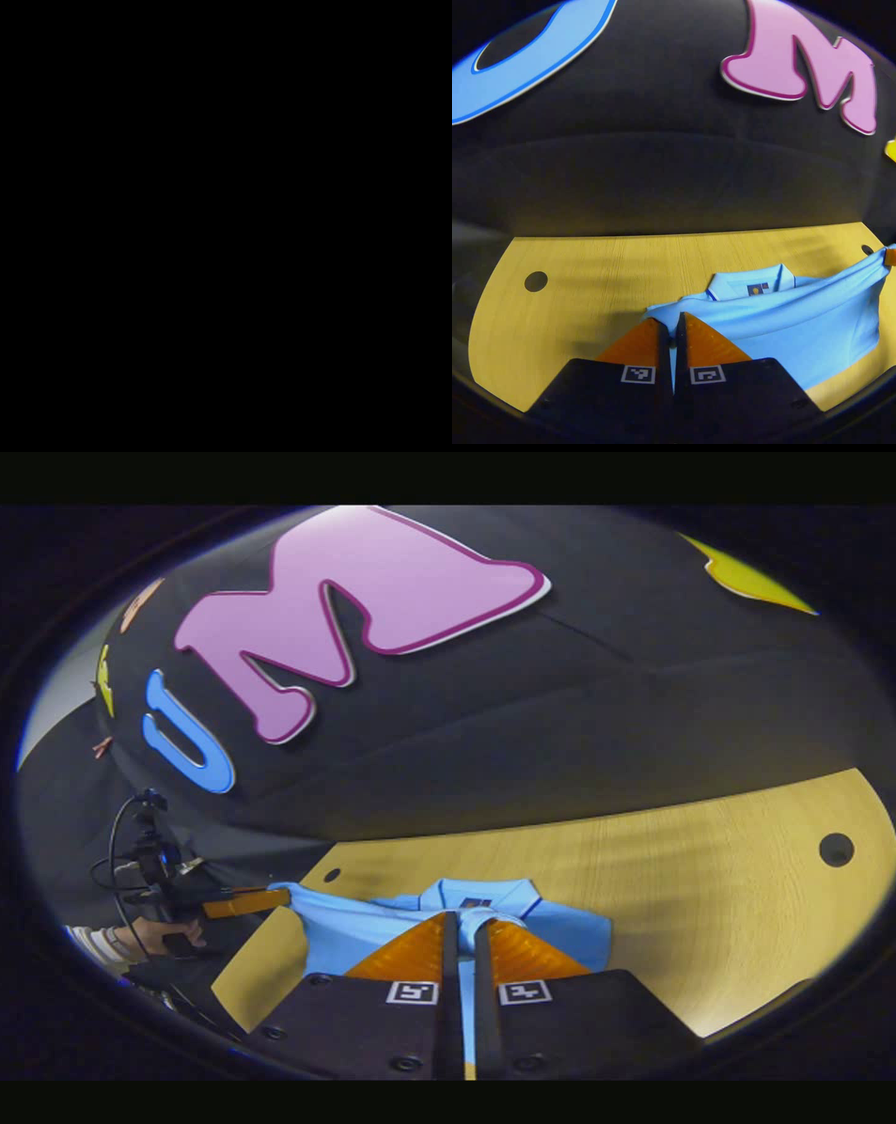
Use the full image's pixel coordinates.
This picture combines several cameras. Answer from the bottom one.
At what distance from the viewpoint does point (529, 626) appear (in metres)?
0.182

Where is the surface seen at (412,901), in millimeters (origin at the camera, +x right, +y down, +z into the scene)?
(-57, 198, 408)

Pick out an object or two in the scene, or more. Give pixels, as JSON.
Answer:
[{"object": "striped sleeve", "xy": [94, 942]}]

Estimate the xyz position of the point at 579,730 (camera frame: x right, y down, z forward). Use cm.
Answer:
(12.9, -6.8, 25.5)

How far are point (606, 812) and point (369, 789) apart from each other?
336 mm

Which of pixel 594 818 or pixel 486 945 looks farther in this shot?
pixel 594 818

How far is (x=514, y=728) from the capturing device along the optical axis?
0.895 ft

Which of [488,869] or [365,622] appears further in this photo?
[488,869]

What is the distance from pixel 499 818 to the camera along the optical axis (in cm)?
40.8

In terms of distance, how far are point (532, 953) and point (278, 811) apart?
0.546m

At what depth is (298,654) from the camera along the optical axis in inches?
8.88

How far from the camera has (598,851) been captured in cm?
32.1

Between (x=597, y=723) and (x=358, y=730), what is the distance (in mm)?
252

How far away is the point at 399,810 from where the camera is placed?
0.425 metres

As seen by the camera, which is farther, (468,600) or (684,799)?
(684,799)

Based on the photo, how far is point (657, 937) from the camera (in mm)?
174

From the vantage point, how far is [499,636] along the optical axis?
19.5cm

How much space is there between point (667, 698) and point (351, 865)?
2.189ft
